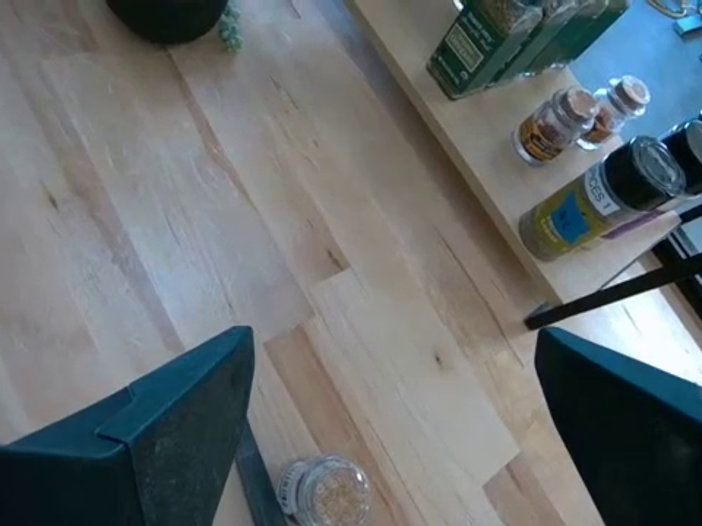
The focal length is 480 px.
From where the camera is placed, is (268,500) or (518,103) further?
(518,103)

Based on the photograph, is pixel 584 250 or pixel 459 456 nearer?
pixel 459 456

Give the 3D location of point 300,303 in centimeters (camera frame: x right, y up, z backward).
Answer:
(-3.5, -2.8, -32.9)

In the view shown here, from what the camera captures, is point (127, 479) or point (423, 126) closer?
point (127, 479)

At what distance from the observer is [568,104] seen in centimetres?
35.5

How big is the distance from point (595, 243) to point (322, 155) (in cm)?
23.4

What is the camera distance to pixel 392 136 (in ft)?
1.371

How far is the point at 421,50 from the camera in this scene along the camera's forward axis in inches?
16.03

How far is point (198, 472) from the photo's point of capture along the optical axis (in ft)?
0.254

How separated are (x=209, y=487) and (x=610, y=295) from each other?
1.008 ft

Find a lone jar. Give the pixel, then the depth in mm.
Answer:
(316, 490), 232 mm

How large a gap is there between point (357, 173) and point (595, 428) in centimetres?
32.5

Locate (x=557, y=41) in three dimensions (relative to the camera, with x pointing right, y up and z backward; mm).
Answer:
(176, 189, -400)

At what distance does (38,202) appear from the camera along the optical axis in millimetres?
293

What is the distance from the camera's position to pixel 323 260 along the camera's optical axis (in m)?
0.348

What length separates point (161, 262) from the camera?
1.005ft

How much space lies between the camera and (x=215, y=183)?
1.119 feet

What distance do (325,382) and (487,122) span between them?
25.5 cm
